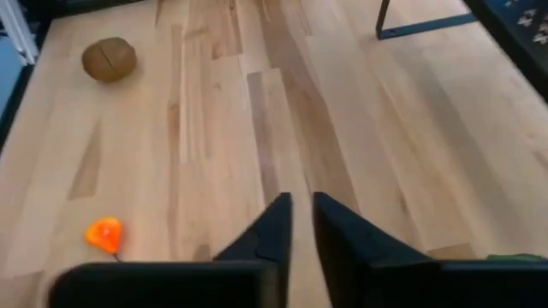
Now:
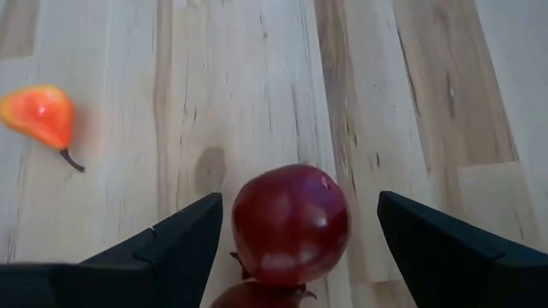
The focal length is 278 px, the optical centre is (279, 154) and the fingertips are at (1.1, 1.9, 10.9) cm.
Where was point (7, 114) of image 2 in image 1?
[89, 236]
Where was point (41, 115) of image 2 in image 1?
[106, 234]
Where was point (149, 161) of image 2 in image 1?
[165, 256]
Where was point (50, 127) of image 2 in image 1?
[110, 241]
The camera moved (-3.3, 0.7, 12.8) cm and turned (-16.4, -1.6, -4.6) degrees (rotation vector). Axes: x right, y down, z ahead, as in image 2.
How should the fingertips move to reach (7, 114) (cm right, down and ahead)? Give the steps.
In image 1: (89, 236)
Lens distortion: small
Without the rotation = (89, 236) rotated by (16.4, 1.6, 4.6) degrees = (104, 139)
Parallax in x = 104 − 7 = 97 px
Pixels from centre = 104 − 279 = -175 px
Depth = (focal length × move right − pixels from centre × move ahead) ÷ parallax = (278 × (-3.3) − (-175) × 12.8) ÷ 97 = (-917.4 − (-2240)) ÷ 97 = 1322.6 ÷ 97 = 13.6 cm
Right of the camera ≈ -13.5 cm
Down from the camera ≈ -2.0 cm
From the fingertips = (right, down, depth) − fingertips = (-13.5, -2.0, 13.6) − (1.1, 1.9, 10.9) = (-14.6, -3.9, 2.7) cm
Between the fingers? no
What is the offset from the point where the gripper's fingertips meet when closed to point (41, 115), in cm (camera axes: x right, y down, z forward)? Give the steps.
In image 1: (106, 234)
Lens distortion: small
Without the rotation = (106, 234) rotated by (16.4, 1.6, 4.6) degrees = (119, 139)
Parallax in x = 119 − 41 = 78 px
Pixels from centre = 119 − 279 = -160 px
Depth = (focal length × move right − pixels from centre × move ahead) ÷ parallax = (278 × (-3.3) − (-160) × 12.8) ÷ 78 = (-917.4 − (-2048)) ÷ 78 = 1130.6 ÷ 78 = 14.5 cm
Right of the camera ≈ -12.6 cm
Down from the camera ≈ -2.1 cm
From the fingertips = (right, down, depth) − fingertips = (-12.6, -2.1, 14.5) − (1.1, 1.9, 10.9) = (-13.7, -4.0, 3.6) cm
Between the fingers? no
